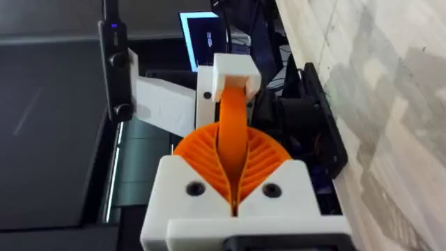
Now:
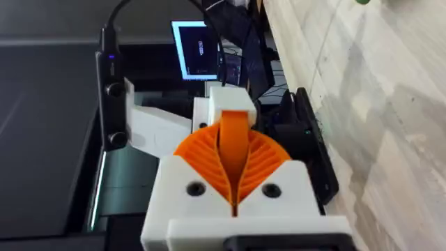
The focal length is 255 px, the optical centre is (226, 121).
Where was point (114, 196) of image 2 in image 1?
[127, 189]
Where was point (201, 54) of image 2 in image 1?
[210, 45]
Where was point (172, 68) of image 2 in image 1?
[181, 62]
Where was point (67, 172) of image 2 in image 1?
[82, 165]
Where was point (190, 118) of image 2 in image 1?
[194, 89]
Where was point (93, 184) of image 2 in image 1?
[107, 179]
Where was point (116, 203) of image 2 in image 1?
[129, 195]
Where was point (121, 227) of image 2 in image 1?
[134, 217]
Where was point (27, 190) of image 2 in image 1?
[44, 183]
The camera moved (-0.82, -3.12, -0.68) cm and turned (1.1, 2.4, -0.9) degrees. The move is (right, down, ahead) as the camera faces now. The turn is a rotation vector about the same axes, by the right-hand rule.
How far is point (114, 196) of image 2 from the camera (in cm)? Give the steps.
Match in image 1: (127, 189)
Lens distortion: small
Without the rotation = (127, 189) rotated by (-1.1, -2.4, 0.9) degrees = (113, 194)
Disparity in y = 194 − 196 = -2 px, too small to triangulate
Estimated depth ≈ 308.4 cm
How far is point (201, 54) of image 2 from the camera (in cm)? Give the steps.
Match in image 1: (210, 45)
Lens distortion: small
Without the rotation = (210, 45) rotated by (-1.1, -2.4, 0.9) degrees = (201, 50)
Disparity in y = 50 − 54 = -4 px, too small to triangulate
Estimated depth ≈ 213.0 cm
